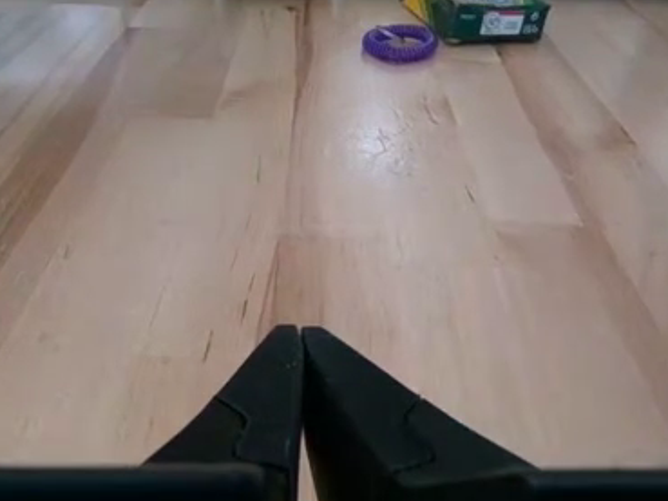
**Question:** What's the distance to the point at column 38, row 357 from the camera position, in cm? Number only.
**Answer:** 18.8

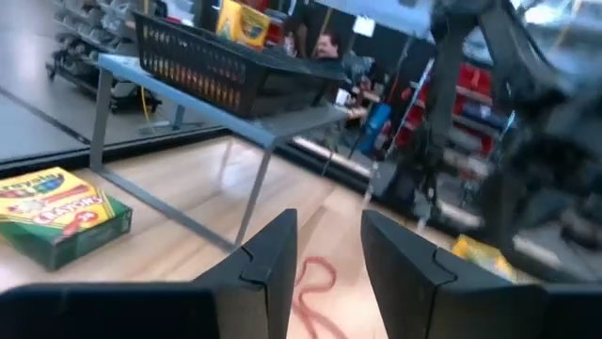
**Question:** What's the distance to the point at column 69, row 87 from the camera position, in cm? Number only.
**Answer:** 271.8

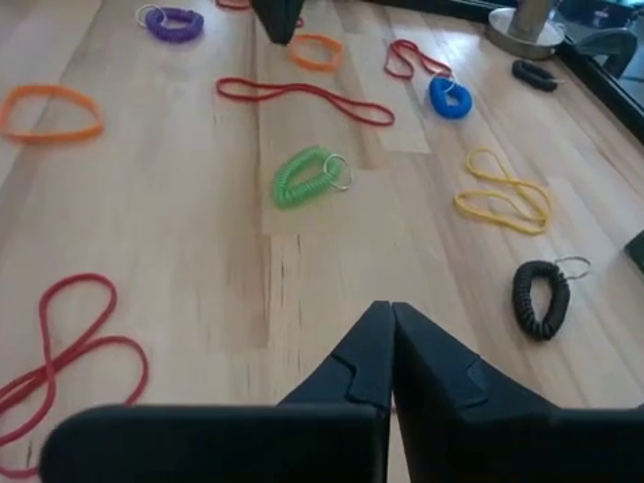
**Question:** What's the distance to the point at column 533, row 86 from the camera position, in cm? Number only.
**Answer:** 46.3

